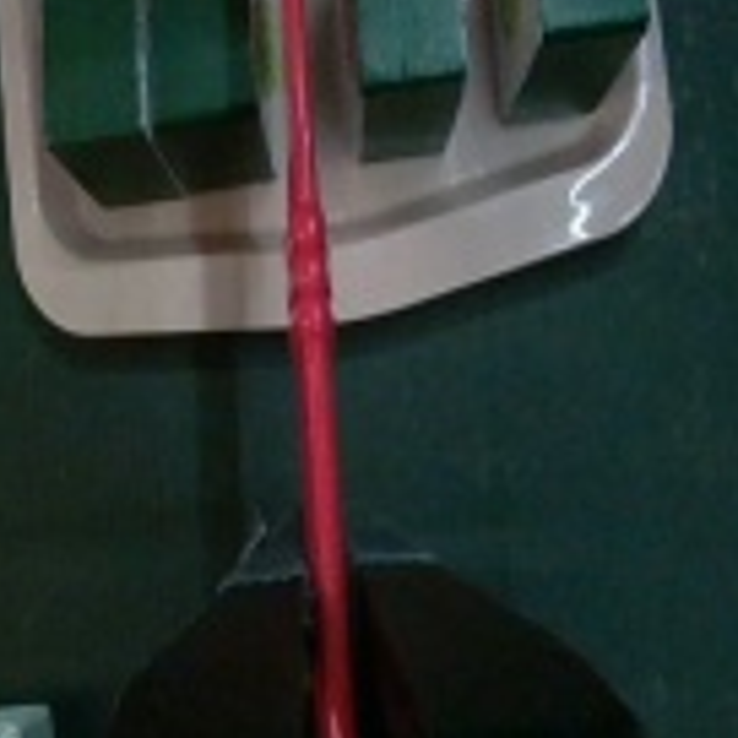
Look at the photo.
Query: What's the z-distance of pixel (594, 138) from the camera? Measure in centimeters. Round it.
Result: 21 cm.
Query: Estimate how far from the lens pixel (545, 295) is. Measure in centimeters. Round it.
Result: 21 cm.
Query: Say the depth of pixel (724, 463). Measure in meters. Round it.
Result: 0.20 m.
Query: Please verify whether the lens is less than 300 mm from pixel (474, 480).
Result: Yes.
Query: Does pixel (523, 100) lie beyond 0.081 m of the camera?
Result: Yes.
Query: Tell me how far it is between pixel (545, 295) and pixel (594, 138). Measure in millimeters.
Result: 29 mm.
